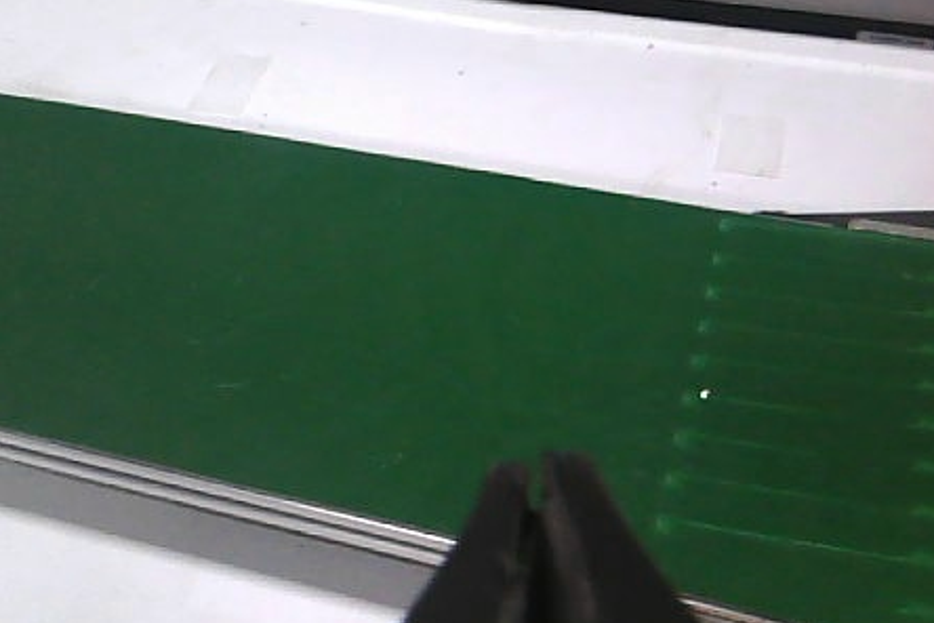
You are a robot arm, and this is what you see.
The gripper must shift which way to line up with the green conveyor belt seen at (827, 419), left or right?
right
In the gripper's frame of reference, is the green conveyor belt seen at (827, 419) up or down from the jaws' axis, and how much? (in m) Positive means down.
0.090
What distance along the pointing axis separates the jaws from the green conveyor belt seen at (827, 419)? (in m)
0.189
